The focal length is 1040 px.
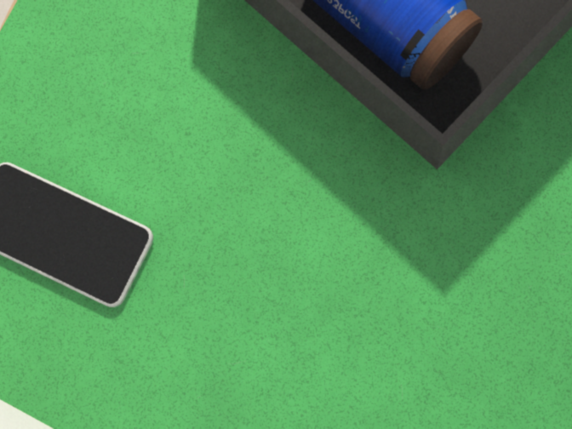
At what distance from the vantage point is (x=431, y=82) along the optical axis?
31.26 inches

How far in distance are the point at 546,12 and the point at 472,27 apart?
9.4 centimetres

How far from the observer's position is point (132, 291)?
0.815m

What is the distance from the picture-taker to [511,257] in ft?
2.606

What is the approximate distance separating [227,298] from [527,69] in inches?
11.46

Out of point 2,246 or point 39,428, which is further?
point 2,246

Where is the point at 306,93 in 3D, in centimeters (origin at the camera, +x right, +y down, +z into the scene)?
(1.7, -9.7, 83.3)

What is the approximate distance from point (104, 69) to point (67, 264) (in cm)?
16.4

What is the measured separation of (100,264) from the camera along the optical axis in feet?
2.665

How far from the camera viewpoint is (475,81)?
2.689 ft

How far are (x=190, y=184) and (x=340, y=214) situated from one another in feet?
0.402

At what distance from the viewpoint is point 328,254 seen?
80.7 centimetres

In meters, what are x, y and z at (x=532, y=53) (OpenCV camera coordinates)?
(0.179, -0.117, 0.754)

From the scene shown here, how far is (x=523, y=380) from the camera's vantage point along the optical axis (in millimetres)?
776

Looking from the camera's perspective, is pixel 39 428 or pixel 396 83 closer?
pixel 39 428

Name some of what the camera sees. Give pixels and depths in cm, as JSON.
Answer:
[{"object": "jar", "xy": [410, 33], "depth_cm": 75.9}, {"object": "phone", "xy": [60, 234], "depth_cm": 82.0}]

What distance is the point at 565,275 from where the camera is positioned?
788 millimetres
